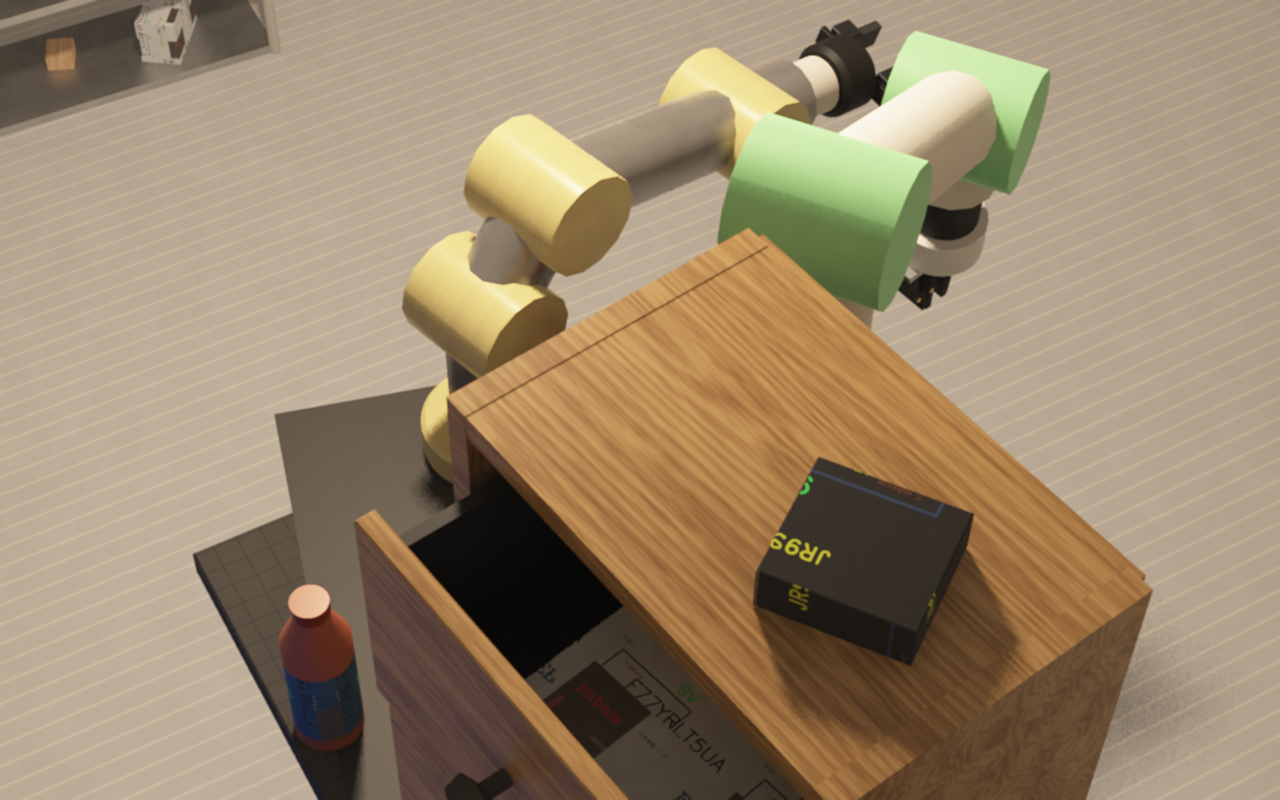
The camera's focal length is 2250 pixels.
> Which is closest to the camera between the box at (x=863, y=560) and the bottle at (x=321, y=672)? Answer in a sentence.
Of the box at (x=863, y=560) and the bottle at (x=321, y=672), nearest the camera position is the box.
> Which is farther from the spot the photo was taken from, pixel (x=1002, y=231) or pixel (x=421, y=426)? Answer in a sentence.
When pixel (x=1002, y=231) and pixel (x=421, y=426) are compared by camera distance, the farther is pixel (x=1002, y=231).
> Camera distance of pixel (x=759, y=115)? Answer in a sentence.
Along the camera's viewing axis, pixel (x=759, y=115) is 1.94m out.
> Tell me the distance from the viewpoint to pixel (x=291, y=679). Answer in a sentence.
From the lens, pixel (x=291, y=679) is about 1.70m away.
> Please tell me the depth of pixel (x=923, y=122) as seen from the camera. Answer in a sentence.
Pixel (x=923, y=122) appears at a camera distance of 1.50m.
> Say which is more distant from the camera: pixel (x=32, y=535) or pixel (x=247, y=54). Answer in a sentence.
Of the pair pixel (x=32, y=535) and pixel (x=247, y=54), the one farther out is pixel (x=247, y=54).
